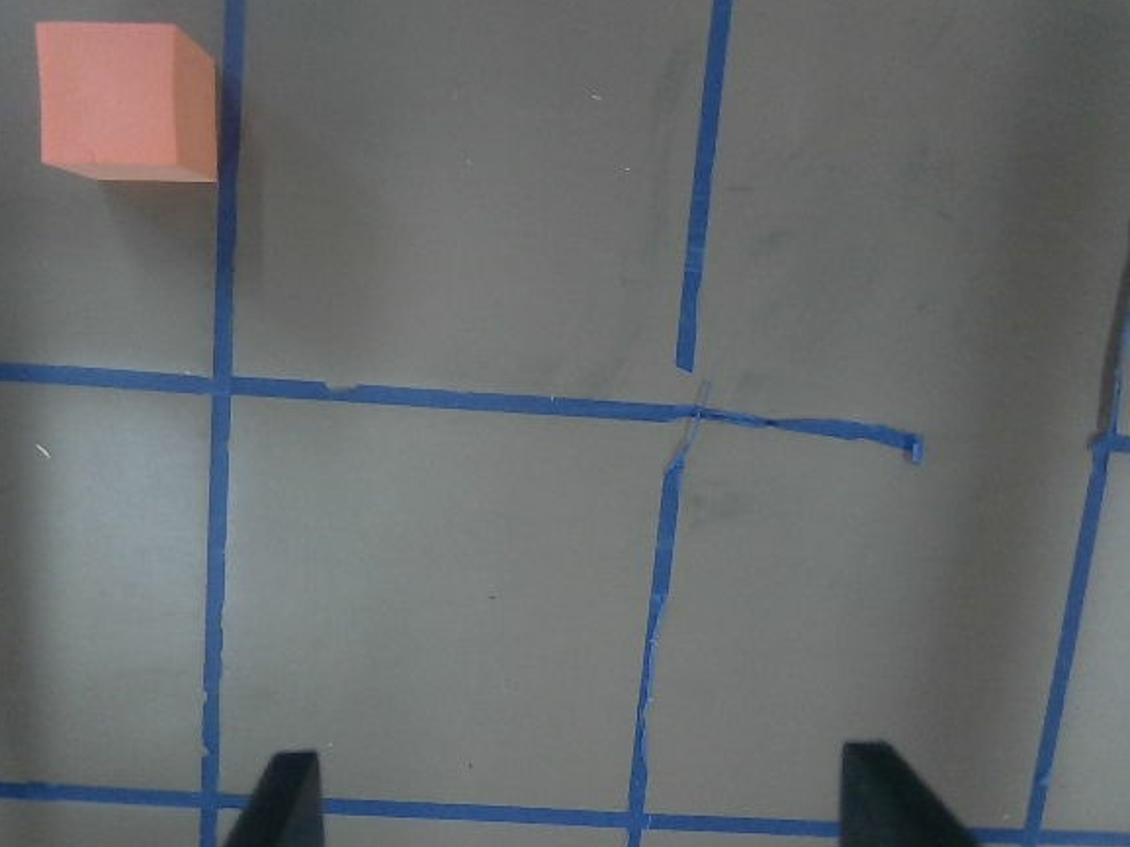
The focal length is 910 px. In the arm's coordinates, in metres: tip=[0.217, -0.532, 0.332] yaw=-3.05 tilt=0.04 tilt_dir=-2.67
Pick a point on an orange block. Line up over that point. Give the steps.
Orange block: at (126, 100)
Spot straight below the gripper: (512, 499)
Offset right in the picture ≈ -0.170 m
Offset up in the picture ≈ 0.193 m
Picture right, in the arm's axes = (cos(yaw), sin(yaw)) = (cos(-3.05), sin(-3.05)) = (-0.996, -0.091)
Picture up, in the arm's axes = (-sin(yaw), cos(yaw)) = (0.091, -0.996)
Move = offset right × picture right + offset up × picture up = -0.170 × (-0.996, -0.091) + 0.193 × (0.091, -0.996) = (0.187, -0.177) m
Target = tip + move = (0.217, -0.532) + (0.187, -0.177) = (0.404, -0.709) m
Distance to move = √(0.187² + (-0.177)²) = 0.257 m
Already lined up (within 0.02 m)? 0.257 ≥ 0.02, so no
